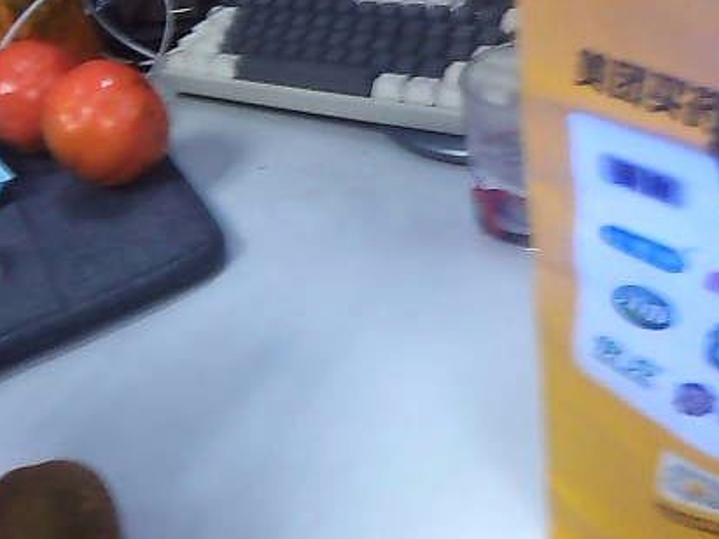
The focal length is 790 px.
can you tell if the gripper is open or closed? no, can't tell from this view
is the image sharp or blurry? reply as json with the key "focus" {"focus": "blurry"}
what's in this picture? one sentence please a pale desk with a keyboard at the back, a clear glass, a yellow package with printed logos, and some round red-orange things that look like tomatoes on the left.
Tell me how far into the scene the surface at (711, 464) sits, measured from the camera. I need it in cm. 21.2
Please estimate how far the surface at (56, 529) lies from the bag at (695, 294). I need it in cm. 23.2
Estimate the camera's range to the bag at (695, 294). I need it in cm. 18.3
